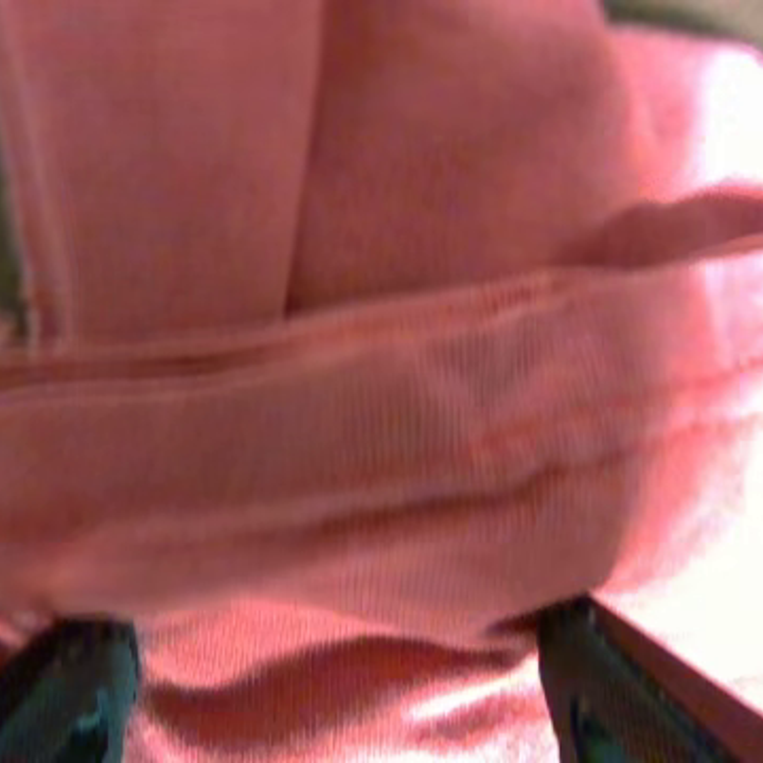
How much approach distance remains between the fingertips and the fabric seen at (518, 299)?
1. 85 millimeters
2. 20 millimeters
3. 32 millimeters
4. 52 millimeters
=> 2
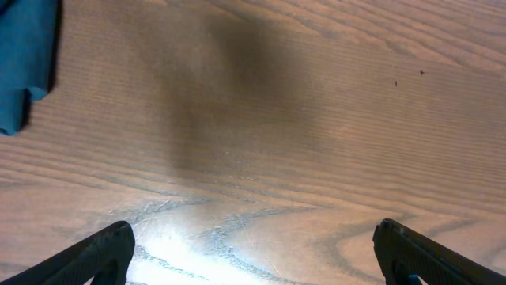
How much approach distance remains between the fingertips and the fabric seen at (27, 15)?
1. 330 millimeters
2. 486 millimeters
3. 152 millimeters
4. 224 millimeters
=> 3
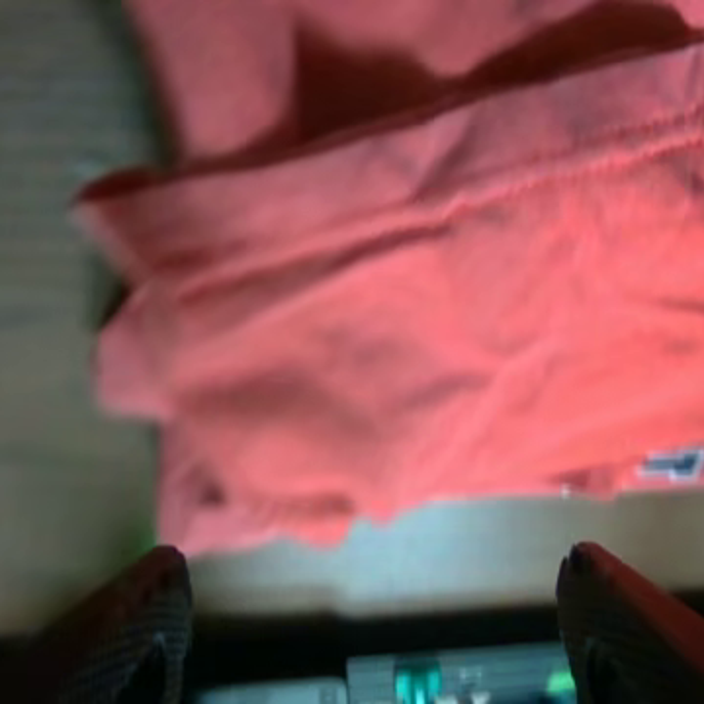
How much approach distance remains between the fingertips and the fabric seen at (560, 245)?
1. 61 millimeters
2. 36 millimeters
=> 1
